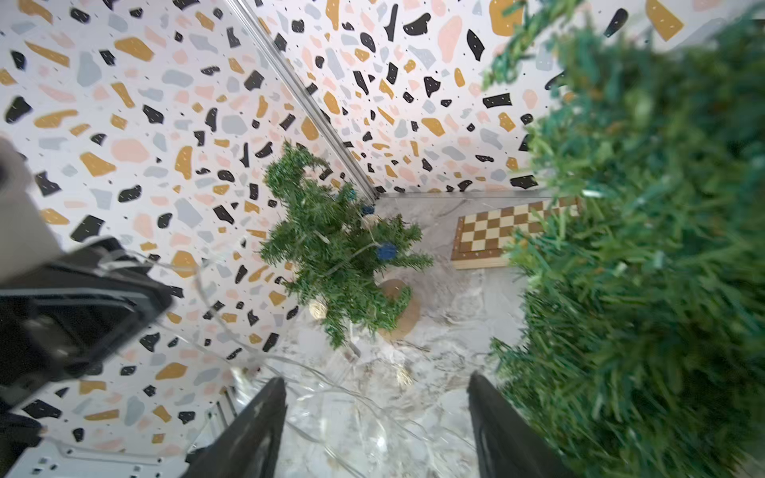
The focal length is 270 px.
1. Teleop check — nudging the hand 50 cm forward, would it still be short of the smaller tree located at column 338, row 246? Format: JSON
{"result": false}
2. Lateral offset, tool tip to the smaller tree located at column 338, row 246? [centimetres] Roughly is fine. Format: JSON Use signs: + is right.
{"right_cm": -6}
